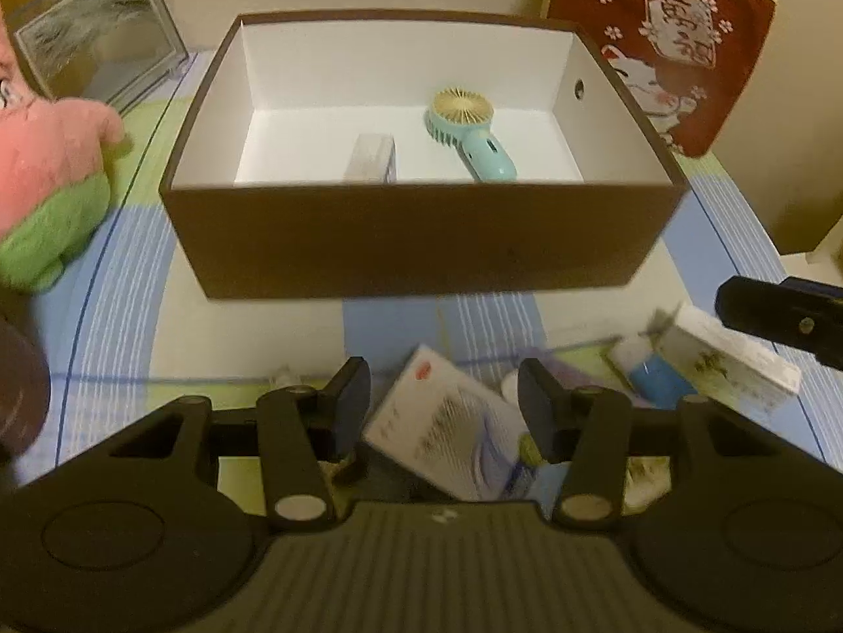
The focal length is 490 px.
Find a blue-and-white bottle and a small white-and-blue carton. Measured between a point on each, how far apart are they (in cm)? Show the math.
Blue-and-white bottle: at (647, 368), depth ≈ 32.3 cm
Small white-and-blue carton: at (371, 157), depth ≈ 37.5 cm
Difference in the image plane ≈ 25.7 cm
Depth difference = 37.5 − 32.3 = 5.2 cm
Distance = √(difference in the image plane² + depth difference²) = √(25.7² + 5.2²) = 26.2 cm
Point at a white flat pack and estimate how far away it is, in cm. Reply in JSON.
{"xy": [451, 437], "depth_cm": 24.2}
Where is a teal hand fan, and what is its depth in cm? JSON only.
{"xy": [471, 136], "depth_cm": 44.9}
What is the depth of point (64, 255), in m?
0.332
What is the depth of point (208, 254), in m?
0.296
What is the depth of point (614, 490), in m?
0.064
